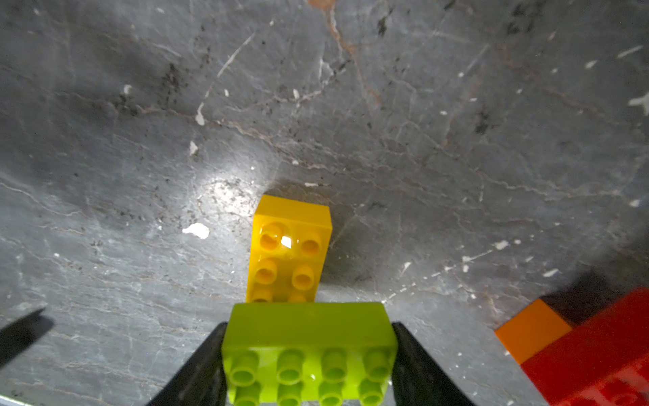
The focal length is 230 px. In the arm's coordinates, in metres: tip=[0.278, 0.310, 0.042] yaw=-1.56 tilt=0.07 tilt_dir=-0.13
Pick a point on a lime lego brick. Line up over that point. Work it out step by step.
Lime lego brick: pixel (308, 351)
Where the gripper would land: (315, 333)
Gap right in the picture: about -0.002 m
Gap up in the picture: about 0.003 m
Picture right, in the arm's axes = (cos(yaw), sin(yaw)) = (cos(-1.56), sin(-1.56)) = (0.011, -1.000)
Picture up, in the arm's axes = (-sin(yaw), cos(yaw)) = (1.000, 0.011)
Move = gap right * picture right + gap up * picture up = -0.002 * (0.011, -1.000) + 0.003 * (1.000, 0.011) = (0.003, 0.002) m
Goal = tip + move = (0.278, 0.310) + (0.003, 0.002) = (0.281, 0.312) m
Distance to move = sqrt(0.003^2 + 0.002^2) = 0.004 m
Lined up before the move (within 0.02 m)? 0.004 < 0.02, so yes
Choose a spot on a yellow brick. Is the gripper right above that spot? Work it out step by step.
Yellow brick: pixel (292, 253)
Where the gripper would land: (315, 333)
Gap right in the picture: about -0.010 m
Gap up in the picture: about 0.027 m
Picture right, in the arm's axes = (cos(yaw), sin(yaw)) = (cos(-1.56), sin(-1.56)) = (0.011, -1.000)
Picture up, in the arm's axes = (-sin(yaw), cos(yaw)) = (1.000, 0.011)
Move = gap right * picture right + gap up * picture up = -0.010 * (0.011, -1.000) + 0.027 * (1.000, 0.011) = (0.027, 0.010) m
Goal = tip + move = (0.278, 0.310) + (0.027, 0.010) = (0.305, 0.320) m
Distance to move = sqrt(0.027^2 + 0.010^2) = 0.029 m
Lined up (within 0.02 m)? 0.029 >= 0.02, so no
